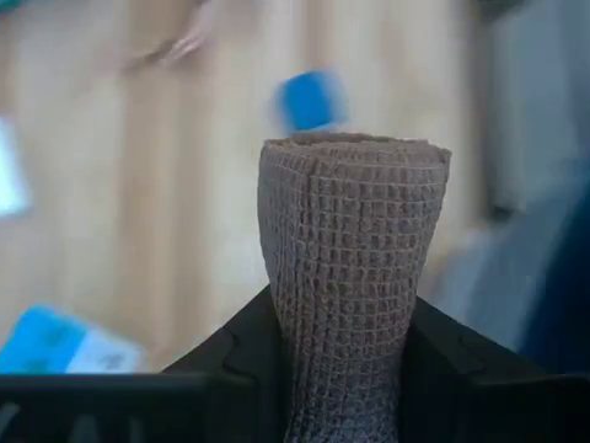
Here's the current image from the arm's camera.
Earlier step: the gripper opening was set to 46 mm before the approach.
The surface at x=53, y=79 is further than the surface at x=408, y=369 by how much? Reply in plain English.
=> The distance from the camera to the surface at x=53, y=79 exceeds that to the surface at x=408, y=369 by 286 mm.
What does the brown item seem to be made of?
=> Textured woven fabric
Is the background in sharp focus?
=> No, the background is blurry.
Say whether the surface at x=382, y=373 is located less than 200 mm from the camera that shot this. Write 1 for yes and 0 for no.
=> 1
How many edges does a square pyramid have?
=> Eight edges
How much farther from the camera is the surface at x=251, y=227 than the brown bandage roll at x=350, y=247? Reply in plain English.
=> The extra depth of the surface at x=251, y=227 over the brown bandage roll at x=350, y=247 is 329 mm.
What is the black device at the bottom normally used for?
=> Gripping and holding objects
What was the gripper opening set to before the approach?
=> The gripper opening was set to 46 mm.
